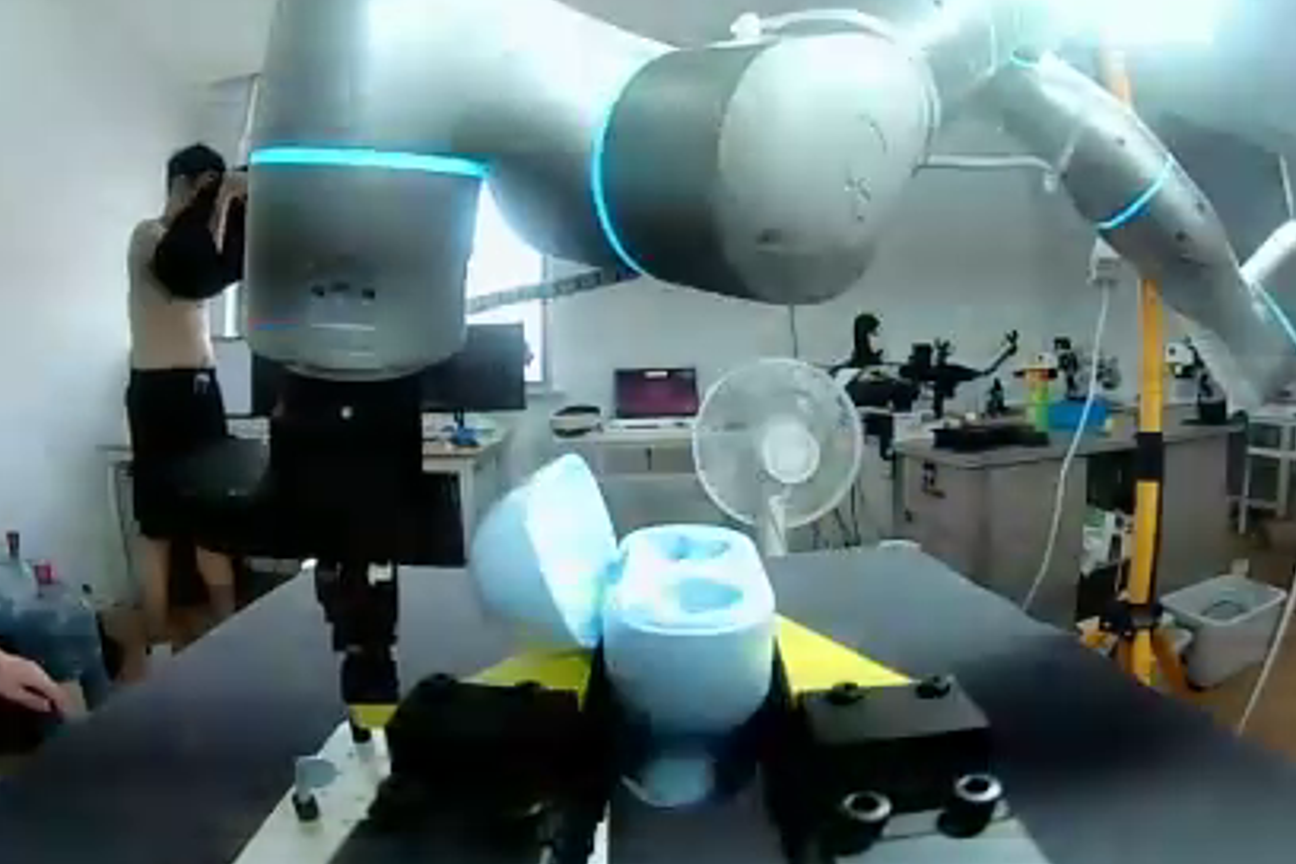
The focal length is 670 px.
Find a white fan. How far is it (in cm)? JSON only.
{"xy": [776, 443], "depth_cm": 114.3}
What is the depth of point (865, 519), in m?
2.090
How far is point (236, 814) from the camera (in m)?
0.213
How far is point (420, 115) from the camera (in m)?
0.203
